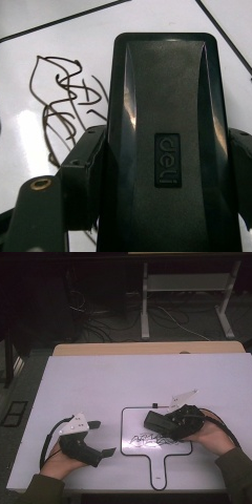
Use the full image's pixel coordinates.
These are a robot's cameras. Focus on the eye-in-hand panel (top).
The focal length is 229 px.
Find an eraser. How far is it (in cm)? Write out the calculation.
Pixel: (163, 137)
Edges: (107, 141), (226, 141)
Size in pixels = 226 - 107 = 119 px
Physical size ≈ 4.1 cm
Distance = focal length * physical size / size in pixels = 229 * 4.1 / 119 = 7.9 cm
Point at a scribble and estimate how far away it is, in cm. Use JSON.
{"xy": [61, 99], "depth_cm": 14.3}
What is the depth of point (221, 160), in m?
0.076
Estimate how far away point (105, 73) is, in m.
0.150
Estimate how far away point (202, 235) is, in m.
0.068
